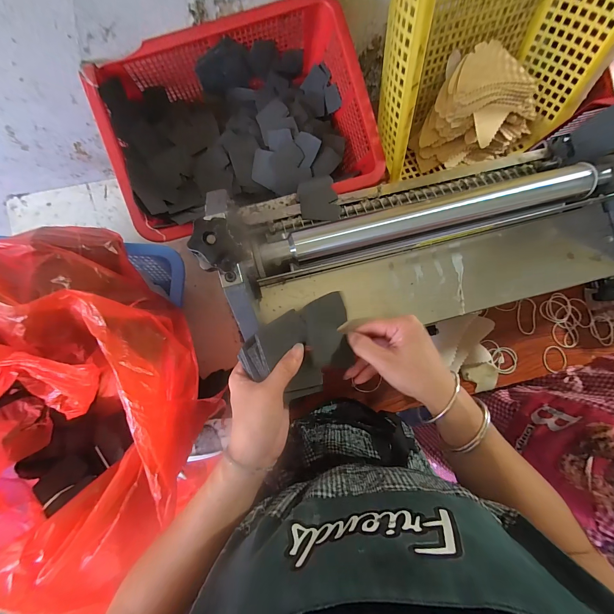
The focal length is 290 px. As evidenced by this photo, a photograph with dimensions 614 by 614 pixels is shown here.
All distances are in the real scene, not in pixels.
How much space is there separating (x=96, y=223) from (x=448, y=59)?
27.46 inches

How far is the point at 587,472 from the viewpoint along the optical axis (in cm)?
39.9

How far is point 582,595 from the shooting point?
16.9cm

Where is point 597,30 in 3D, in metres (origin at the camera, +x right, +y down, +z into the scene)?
(0.443, -0.421, 0.447)

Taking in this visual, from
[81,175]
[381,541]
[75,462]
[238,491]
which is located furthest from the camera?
[81,175]

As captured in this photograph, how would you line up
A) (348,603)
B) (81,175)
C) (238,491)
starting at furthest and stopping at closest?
1. (81,175)
2. (238,491)
3. (348,603)

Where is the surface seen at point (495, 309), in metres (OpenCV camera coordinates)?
(0.381, 0.006, 0.591)

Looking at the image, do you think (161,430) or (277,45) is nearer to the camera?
(161,430)

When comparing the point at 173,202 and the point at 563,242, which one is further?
the point at 173,202

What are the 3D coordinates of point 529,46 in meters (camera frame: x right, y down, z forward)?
(0.399, -0.467, 0.527)

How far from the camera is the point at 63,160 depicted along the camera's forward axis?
23.87 inches

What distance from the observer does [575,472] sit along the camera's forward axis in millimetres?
409

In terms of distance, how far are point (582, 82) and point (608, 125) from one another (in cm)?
18.5

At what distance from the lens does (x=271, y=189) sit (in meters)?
0.50

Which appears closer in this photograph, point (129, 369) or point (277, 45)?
point (129, 369)

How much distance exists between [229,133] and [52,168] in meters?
0.41

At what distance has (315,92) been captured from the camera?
1.693 ft

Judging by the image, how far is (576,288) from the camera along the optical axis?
60.8 cm

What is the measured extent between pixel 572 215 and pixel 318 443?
46.1 cm

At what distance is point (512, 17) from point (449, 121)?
17.8 cm

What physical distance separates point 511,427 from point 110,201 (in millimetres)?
847

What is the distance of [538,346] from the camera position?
601 millimetres

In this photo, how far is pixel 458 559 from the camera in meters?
0.17
